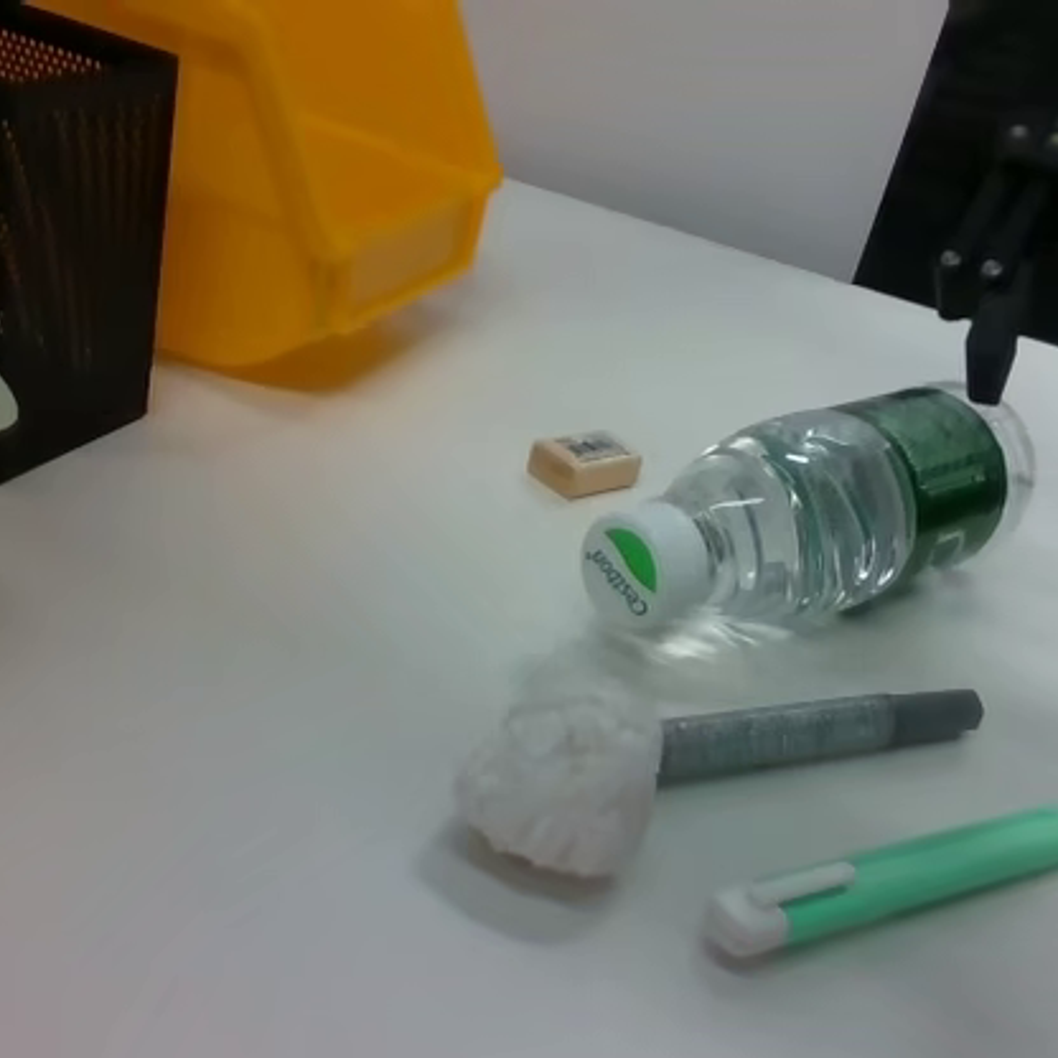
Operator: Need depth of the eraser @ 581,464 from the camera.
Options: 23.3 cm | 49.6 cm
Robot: 49.6 cm
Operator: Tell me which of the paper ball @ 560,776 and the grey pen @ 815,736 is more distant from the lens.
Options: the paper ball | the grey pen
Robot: the grey pen
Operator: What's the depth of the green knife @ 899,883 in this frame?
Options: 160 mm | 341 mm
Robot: 341 mm
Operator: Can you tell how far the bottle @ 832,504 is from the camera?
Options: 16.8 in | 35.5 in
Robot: 16.8 in
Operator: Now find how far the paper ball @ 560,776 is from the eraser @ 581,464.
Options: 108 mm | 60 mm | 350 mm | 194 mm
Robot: 194 mm
